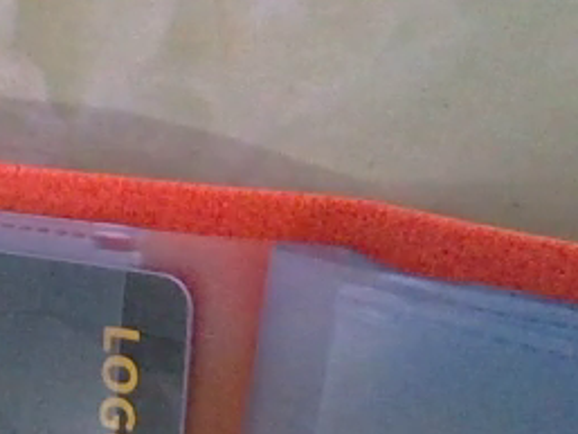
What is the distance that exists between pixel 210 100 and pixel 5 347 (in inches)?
1.36

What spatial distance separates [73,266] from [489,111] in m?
0.043

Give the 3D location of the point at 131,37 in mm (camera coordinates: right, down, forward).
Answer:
(-17, -19, 96)

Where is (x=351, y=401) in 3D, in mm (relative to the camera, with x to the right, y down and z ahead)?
(6, 17, 81)

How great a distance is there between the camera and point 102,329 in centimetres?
8.9

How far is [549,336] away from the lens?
74 mm

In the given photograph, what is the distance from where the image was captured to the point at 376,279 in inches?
3.14

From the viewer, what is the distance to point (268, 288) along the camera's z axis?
0.085 metres

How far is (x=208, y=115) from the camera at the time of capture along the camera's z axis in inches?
3.64

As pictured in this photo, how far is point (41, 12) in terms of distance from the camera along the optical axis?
10.0 cm

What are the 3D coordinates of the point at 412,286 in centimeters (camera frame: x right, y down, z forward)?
(1.1, 0.6, 7.8)

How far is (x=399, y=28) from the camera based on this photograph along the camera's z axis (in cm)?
8.4

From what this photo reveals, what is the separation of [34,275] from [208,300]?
1.9cm

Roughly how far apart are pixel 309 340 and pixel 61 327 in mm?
27

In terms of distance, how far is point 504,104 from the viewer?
3.17 inches

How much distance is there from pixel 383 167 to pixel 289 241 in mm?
11

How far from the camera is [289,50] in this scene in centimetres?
8.8
